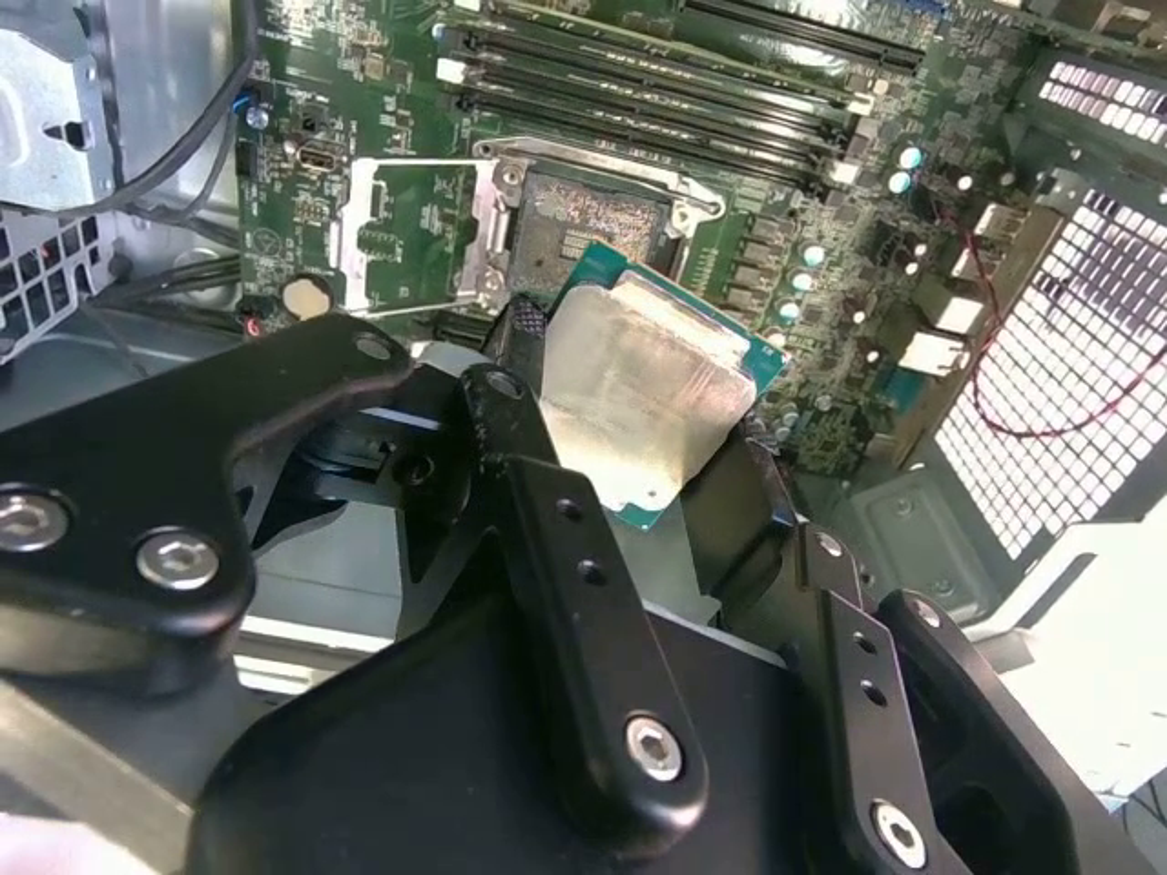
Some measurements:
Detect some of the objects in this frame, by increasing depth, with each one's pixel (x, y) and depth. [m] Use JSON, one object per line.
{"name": "black cable", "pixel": [221, 102], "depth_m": 0.245}
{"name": "green motherboard", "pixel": [795, 170], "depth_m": 0.281}
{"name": "black cable", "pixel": [185, 216], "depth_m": 0.312}
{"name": "black cable", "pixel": [217, 234], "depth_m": 0.317}
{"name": "black cable", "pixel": [174, 312], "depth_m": 0.339}

